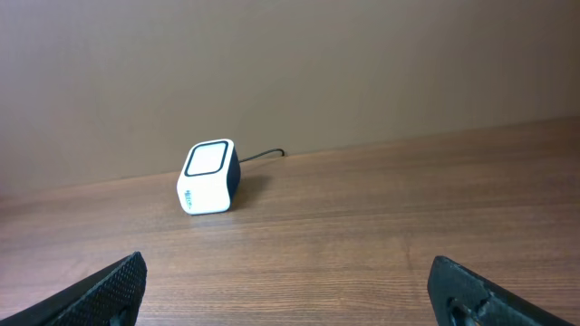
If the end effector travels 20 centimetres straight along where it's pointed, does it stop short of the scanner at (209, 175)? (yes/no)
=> yes
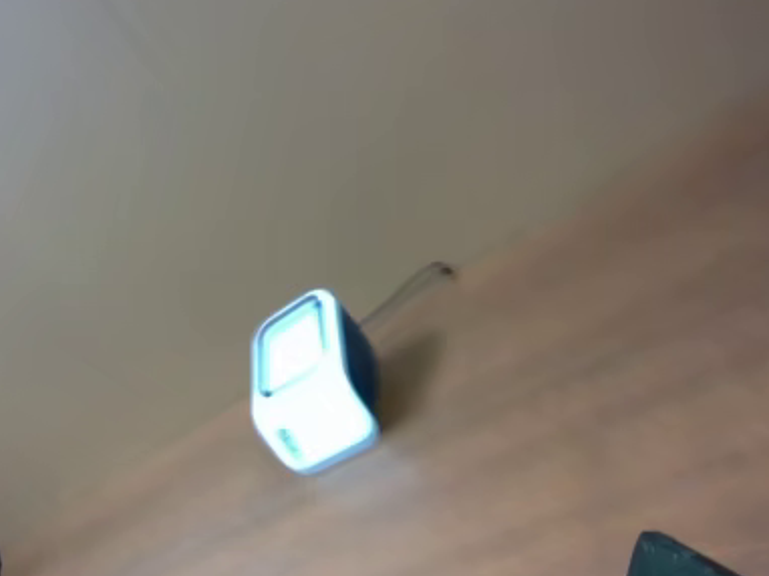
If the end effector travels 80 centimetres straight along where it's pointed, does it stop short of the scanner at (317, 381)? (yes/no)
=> no
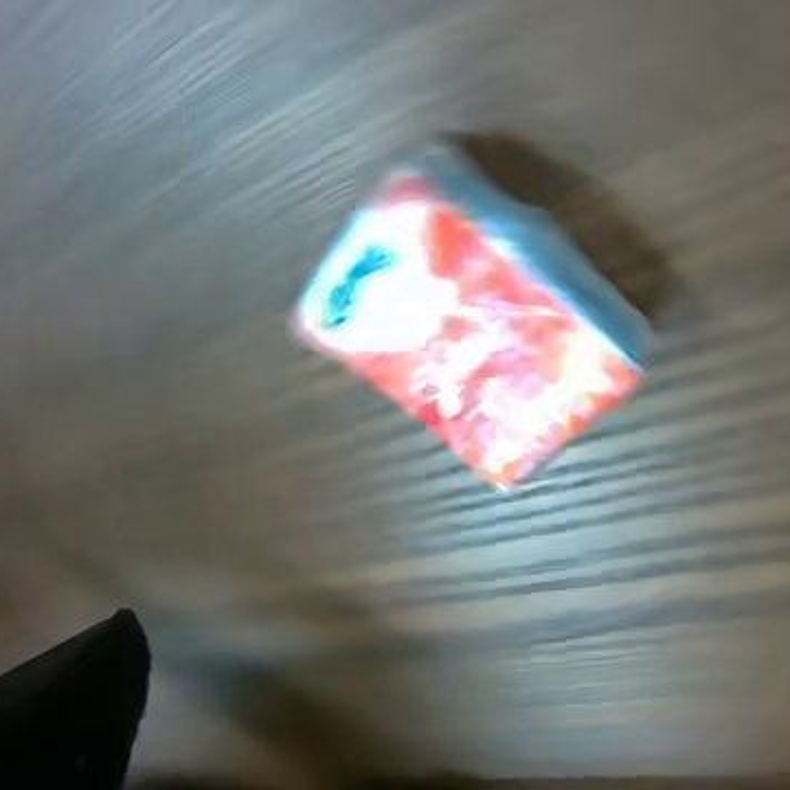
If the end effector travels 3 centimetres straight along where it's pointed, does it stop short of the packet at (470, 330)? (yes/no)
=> yes
